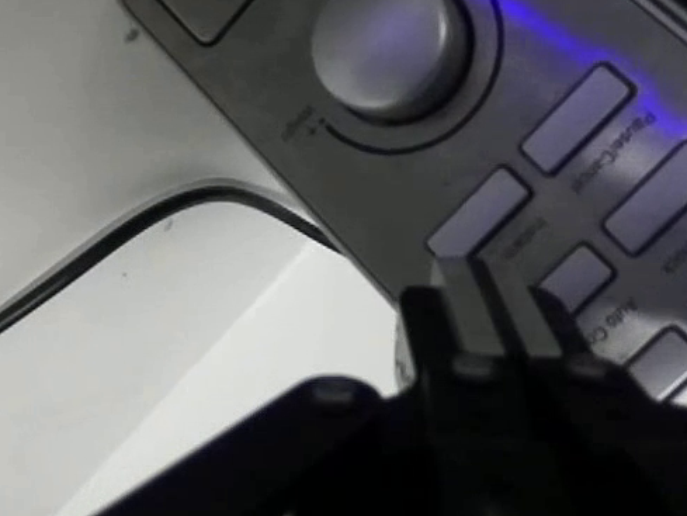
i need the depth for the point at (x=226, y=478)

~10.6cm.

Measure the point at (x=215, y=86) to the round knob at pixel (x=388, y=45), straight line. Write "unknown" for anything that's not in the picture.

~4.6cm.

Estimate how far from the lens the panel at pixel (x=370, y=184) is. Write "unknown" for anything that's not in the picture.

~20.3cm.

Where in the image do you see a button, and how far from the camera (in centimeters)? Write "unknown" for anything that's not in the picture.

(x=479, y=210), 19.4cm

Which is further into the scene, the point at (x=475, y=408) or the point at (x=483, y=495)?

The point at (x=475, y=408).

